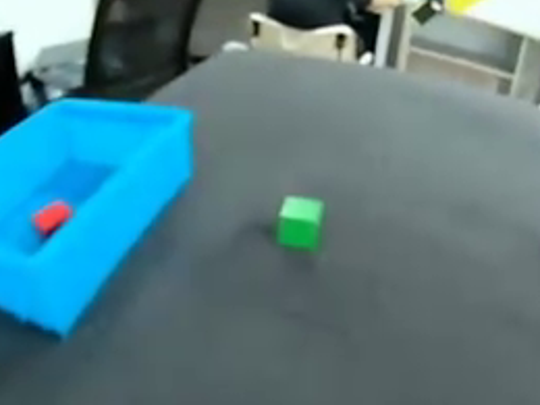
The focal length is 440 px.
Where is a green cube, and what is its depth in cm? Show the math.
Position in the image: (302, 212)
Edges: (296, 248), (303, 197)
Span in the image = √((303 − 296)² + (248 − 197)²) = 51 px
Real span ≈ 4.2 cm
Distance = focal length × real span / span in the image = 440 × 4.2 / 51 = 36.2 cm
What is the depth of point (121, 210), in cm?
31.1
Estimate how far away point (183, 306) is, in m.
0.300
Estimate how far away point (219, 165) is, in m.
0.453
